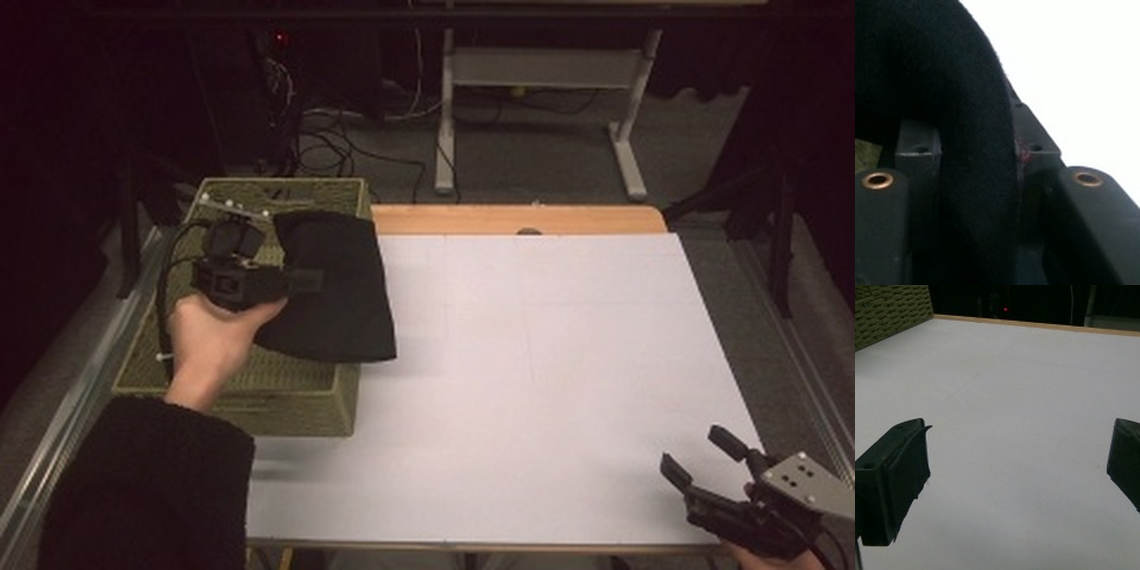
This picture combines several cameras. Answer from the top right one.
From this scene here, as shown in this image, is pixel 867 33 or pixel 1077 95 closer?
pixel 867 33

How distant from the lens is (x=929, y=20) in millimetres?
90

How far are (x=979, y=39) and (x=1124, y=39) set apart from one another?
460 mm

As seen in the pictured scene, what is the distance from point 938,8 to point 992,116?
3.1 centimetres

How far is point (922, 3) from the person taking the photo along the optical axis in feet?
0.29

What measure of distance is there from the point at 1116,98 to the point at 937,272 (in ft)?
1.31

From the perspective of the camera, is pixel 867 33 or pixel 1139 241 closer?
pixel 1139 241

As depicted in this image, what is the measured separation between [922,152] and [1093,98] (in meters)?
0.37

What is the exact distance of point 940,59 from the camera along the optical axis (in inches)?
3.50

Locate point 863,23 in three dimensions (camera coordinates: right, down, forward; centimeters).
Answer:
(-3.6, -3.2, 9.2)

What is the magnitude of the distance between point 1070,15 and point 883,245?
1.565ft

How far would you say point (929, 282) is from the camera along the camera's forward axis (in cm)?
8.7

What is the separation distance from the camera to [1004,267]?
86 millimetres

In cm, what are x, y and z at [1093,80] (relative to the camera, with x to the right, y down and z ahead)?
(11.2, -7.3, 44.4)

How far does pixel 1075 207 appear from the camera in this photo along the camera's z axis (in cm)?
7.2

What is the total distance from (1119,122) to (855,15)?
38.1 centimetres

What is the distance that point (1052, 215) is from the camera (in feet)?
0.27

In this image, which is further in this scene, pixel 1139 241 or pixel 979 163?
pixel 979 163

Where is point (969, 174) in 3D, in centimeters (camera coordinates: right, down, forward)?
(-0.7, 0.8, 8.6)

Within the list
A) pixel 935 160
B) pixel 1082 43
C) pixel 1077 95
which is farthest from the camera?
pixel 1082 43

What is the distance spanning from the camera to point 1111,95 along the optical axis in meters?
0.45

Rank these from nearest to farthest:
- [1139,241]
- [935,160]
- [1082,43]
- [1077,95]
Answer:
[1139,241]
[935,160]
[1077,95]
[1082,43]

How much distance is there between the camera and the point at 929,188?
8.4 centimetres
